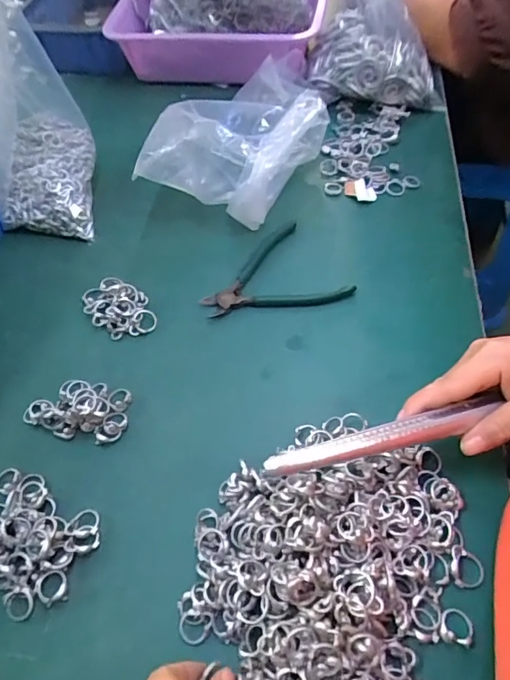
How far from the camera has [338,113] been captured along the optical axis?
2.044 ft

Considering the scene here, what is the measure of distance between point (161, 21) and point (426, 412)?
0.667 metres

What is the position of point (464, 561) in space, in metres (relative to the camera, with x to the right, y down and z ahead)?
(0.147, 0.155, 0.338)

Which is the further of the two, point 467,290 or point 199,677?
point 467,290

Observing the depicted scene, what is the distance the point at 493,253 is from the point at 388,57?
0.630 m

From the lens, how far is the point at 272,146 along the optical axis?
1.585ft

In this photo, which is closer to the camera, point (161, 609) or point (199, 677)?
point (199, 677)

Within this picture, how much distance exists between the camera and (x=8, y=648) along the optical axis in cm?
32.7

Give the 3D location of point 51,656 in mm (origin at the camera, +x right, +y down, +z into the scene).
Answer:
(-137, 214, 326)

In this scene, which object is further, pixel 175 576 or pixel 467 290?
pixel 467 290

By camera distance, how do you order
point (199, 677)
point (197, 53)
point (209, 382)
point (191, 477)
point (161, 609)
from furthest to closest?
1. point (197, 53)
2. point (209, 382)
3. point (191, 477)
4. point (161, 609)
5. point (199, 677)

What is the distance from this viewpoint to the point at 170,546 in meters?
0.368

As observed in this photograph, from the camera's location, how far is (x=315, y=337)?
0.462 metres

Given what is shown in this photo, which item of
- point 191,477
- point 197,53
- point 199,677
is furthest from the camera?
point 197,53

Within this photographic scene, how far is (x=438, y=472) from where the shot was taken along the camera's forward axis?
0.374m

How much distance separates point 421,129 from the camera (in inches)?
23.46

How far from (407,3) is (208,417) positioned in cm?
51.6

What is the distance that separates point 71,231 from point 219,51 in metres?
0.327

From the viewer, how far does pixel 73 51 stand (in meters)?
0.738

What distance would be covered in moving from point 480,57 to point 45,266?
0.593 meters

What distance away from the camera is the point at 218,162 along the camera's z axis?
50.1 cm

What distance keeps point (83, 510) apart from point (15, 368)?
171 millimetres

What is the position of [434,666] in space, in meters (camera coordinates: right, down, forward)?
(0.115, 0.209, 0.310)
